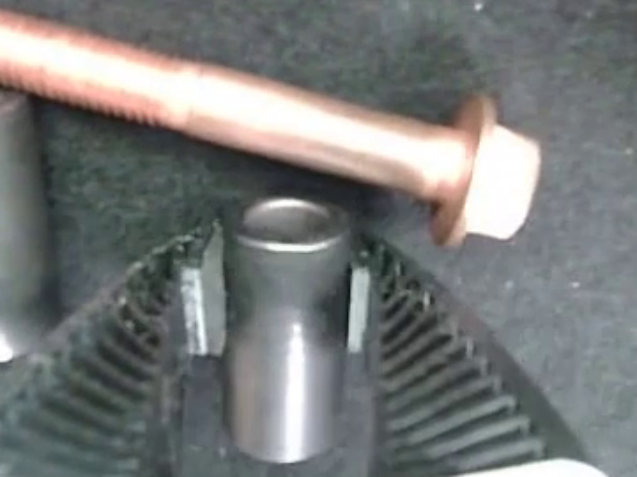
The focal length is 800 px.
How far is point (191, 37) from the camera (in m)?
0.134
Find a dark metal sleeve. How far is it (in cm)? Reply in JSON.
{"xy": [287, 331], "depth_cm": 11.8}
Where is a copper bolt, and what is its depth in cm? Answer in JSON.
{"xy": [245, 119], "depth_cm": 12.5}
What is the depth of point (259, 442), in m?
0.129
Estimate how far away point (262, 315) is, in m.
0.118
